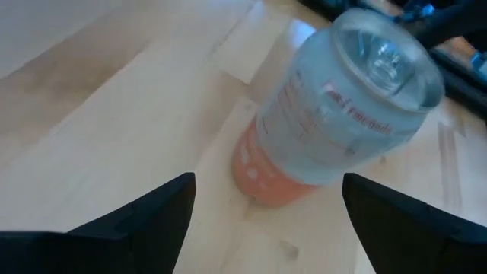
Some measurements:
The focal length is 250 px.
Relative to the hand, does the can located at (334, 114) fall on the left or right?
Right
